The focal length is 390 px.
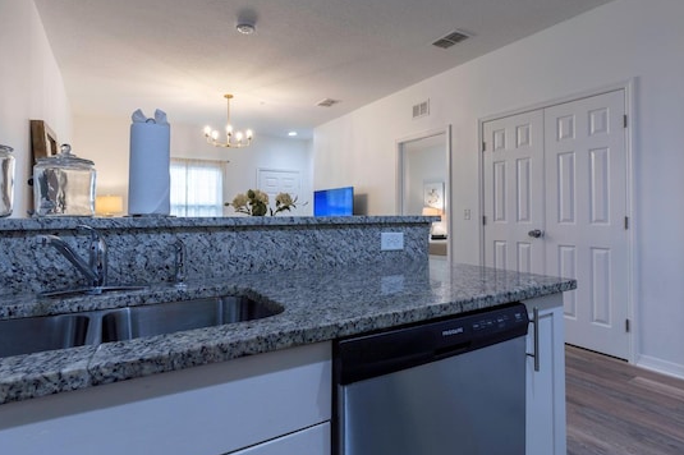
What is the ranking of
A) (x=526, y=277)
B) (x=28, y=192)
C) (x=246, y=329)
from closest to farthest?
(x=246, y=329), (x=526, y=277), (x=28, y=192)

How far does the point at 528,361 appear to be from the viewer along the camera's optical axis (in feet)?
3.65

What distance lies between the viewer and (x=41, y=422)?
546 millimetres

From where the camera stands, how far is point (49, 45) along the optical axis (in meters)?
3.51

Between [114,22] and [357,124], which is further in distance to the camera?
[357,124]

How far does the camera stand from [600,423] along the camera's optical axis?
6.38 ft

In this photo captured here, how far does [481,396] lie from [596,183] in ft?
8.58

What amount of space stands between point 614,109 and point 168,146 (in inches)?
119

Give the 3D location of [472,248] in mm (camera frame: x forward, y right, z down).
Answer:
(3892, 1327, 213)

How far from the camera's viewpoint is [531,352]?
1121mm

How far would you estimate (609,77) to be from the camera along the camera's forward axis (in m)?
2.81

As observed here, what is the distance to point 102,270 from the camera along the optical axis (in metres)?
1.11

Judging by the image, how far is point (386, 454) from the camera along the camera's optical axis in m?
0.80

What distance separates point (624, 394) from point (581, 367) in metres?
0.42

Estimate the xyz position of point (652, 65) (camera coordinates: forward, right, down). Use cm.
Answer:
(259, 213, -111)

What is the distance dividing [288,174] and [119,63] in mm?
3877

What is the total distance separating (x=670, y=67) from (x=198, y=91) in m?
4.63

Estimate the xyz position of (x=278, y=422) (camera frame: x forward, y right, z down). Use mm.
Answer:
(714, -116, 358)

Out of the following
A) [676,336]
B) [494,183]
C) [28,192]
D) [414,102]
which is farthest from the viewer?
[414,102]

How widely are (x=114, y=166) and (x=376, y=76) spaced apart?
4.44m

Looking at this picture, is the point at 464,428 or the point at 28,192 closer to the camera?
the point at 464,428

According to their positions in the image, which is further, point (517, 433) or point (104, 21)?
point (104, 21)

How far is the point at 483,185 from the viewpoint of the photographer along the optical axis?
12.4 feet
